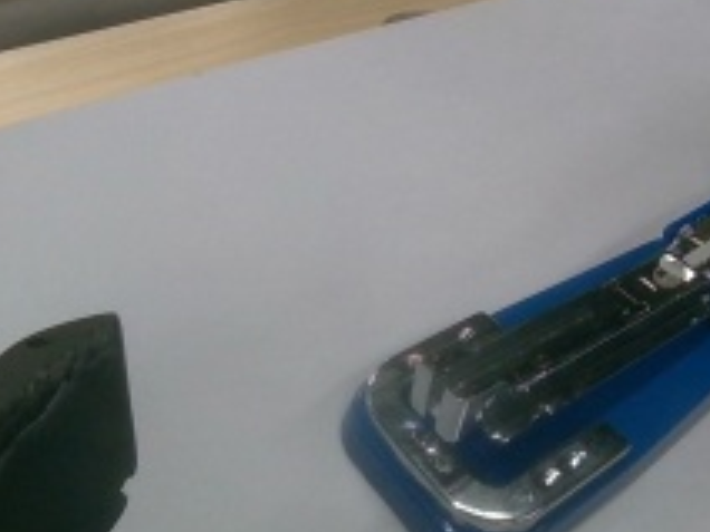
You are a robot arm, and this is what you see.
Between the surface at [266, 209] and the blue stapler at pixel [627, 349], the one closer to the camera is the blue stapler at pixel [627, 349].
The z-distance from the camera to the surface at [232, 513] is 6 inches.
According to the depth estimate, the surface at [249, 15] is 16 inches from the camera.
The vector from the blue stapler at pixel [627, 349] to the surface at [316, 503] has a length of 3 inches.
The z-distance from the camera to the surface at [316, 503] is 7 inches.
